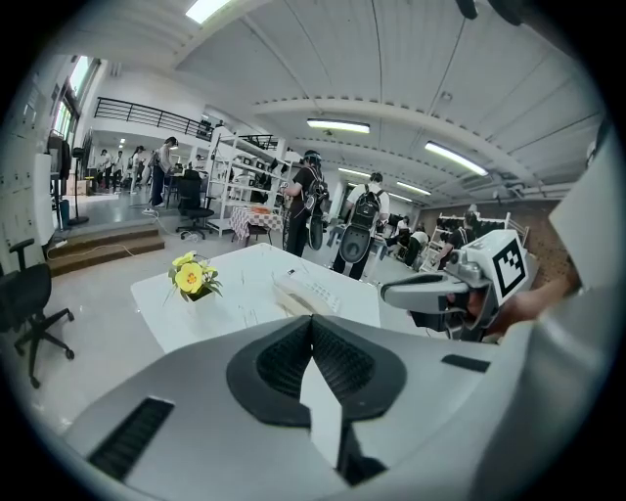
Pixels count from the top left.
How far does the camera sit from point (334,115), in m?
2.24 meters.
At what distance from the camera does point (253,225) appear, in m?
2.24 meters.
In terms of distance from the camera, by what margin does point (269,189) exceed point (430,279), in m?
3.32 meters.
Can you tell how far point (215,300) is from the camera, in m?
0.37 meters.
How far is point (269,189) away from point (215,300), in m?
3.61 meters.
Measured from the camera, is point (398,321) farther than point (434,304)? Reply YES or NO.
YES.
